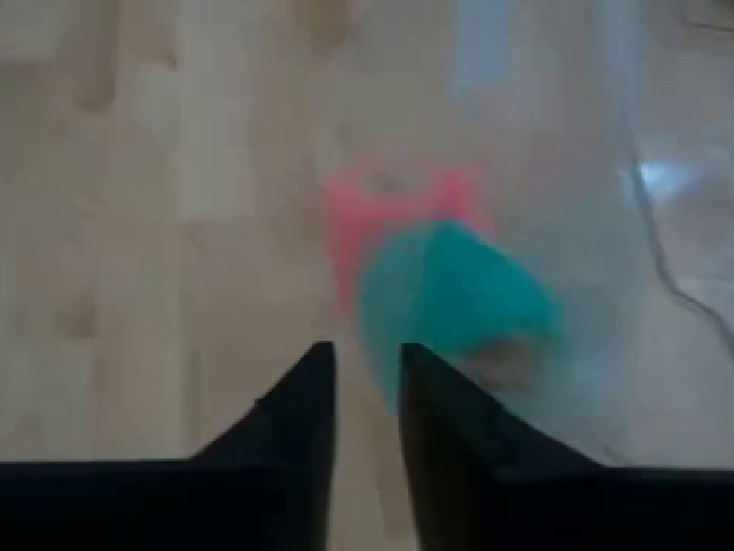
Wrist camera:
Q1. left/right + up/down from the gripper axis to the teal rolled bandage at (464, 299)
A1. 0.070 m right, 0.048 m down

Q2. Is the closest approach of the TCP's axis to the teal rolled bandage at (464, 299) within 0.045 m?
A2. no

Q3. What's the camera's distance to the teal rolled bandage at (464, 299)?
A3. approx. 0.265 m

